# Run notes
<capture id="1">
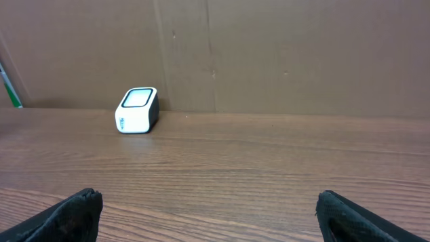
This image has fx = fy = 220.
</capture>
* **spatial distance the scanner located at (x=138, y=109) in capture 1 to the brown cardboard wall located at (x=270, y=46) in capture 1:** 364 mm
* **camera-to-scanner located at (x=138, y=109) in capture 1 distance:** 549 mm
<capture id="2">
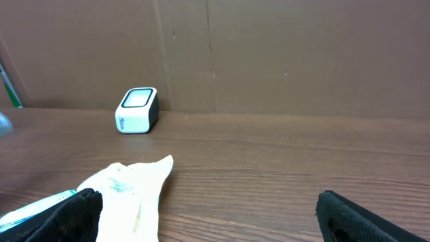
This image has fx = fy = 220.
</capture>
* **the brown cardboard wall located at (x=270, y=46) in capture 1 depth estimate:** 545 mm
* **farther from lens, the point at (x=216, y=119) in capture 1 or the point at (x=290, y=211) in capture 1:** the point at (x=216, y=119) in capture 1
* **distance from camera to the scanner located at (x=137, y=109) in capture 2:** 551 mm
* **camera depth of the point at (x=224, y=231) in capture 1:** 291 mm
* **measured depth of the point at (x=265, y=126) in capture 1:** 550 mm
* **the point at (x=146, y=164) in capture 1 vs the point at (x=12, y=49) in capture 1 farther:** the point at (x=12, y=49) in capture 1
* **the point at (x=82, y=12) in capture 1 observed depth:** 634 mm
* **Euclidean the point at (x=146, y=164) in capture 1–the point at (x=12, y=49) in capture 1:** 743 mm
